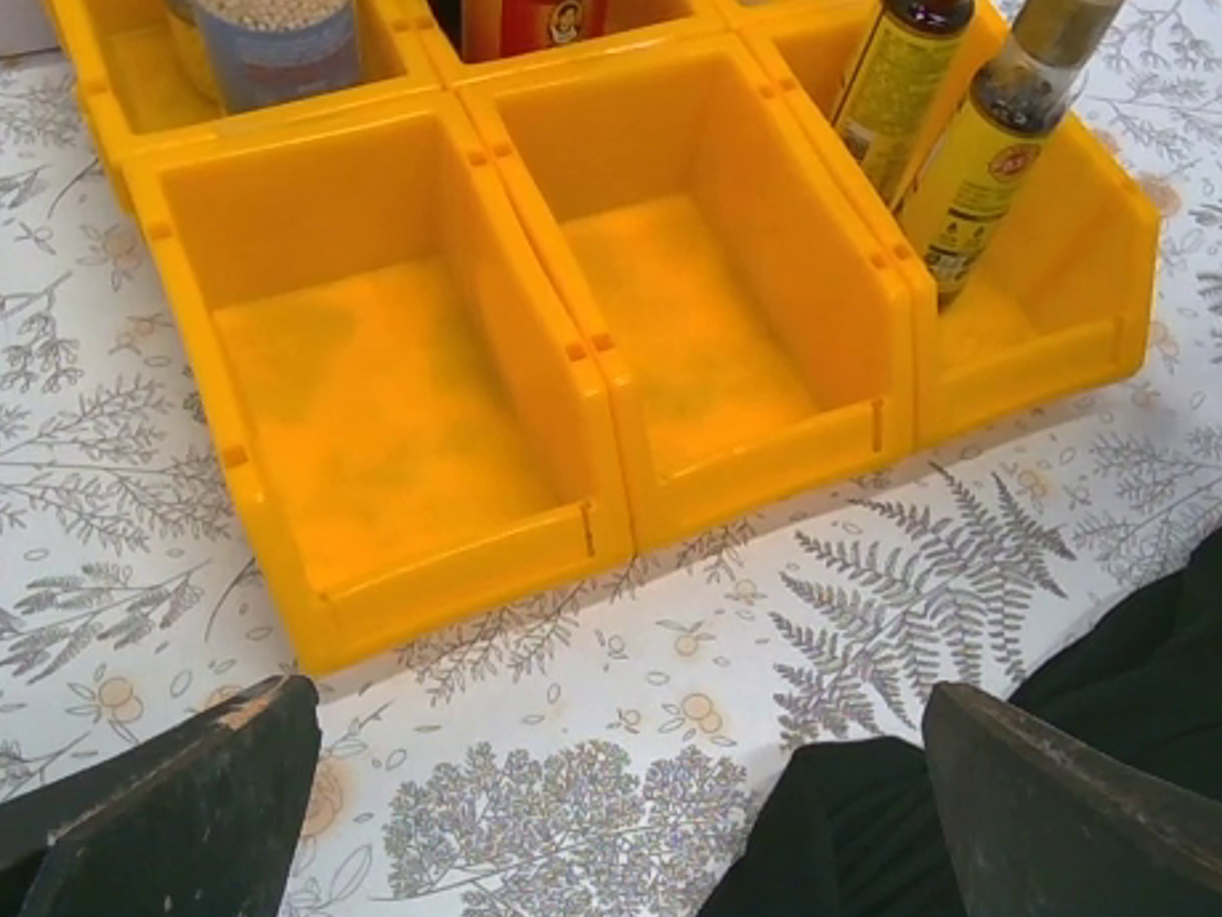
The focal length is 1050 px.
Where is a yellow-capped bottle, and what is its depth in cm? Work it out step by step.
Position in the image: (1018, 97)
Edges: (967, 95), (1046, 140)
Apparent span = sqrt((1046 - 967)^2 + (140 - 95)^2) = 91 px
True span ≈ 3.3 cm
Distance = focal length * true span / apparent span = 1050 * 3.3 / 91 = 38.1 cm
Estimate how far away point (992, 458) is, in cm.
44.6
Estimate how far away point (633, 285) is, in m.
0.451
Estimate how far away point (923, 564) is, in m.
0.420
